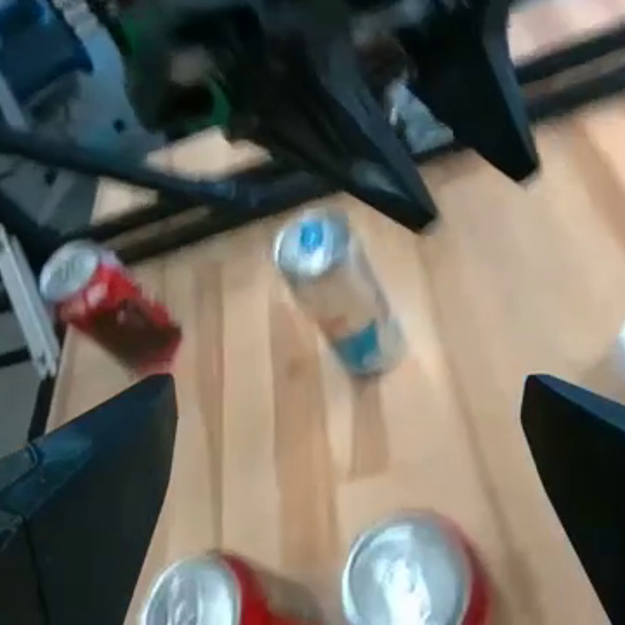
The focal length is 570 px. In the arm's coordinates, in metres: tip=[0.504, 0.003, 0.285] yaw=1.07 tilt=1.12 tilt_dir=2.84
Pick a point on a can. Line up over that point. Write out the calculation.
Can: pixel (320, 257)
Spot straight below the gripper: below the image
Error right in the image ≈ -0.058 m
Error up in the image ≈ 0.184 m
Image right, in the arm's axes = (cos(yaw), sin(yaw)) = (cos(1.07), sin(1.07)) = (0.480, 0.877)
Image up, in the arm's axes = (-sin(yaw), cos(yaw)) = (-0.877, 0.480)
Move = error right × image right + error up × image up = -0.058 × (0.480, 0.877) + 0.184 × (-0.877, 0.480) = (-0.189, 0.037) m
New position = tip + move = (0.504, 0.003) + (-0.189, 0.037) = (0.315, 0.040) m
Distance to move = √((-0.189)² + 0.037²) = 0.193 m
Already lined up (within 0.02 m)? 0.193 ≥ 0.02, so no
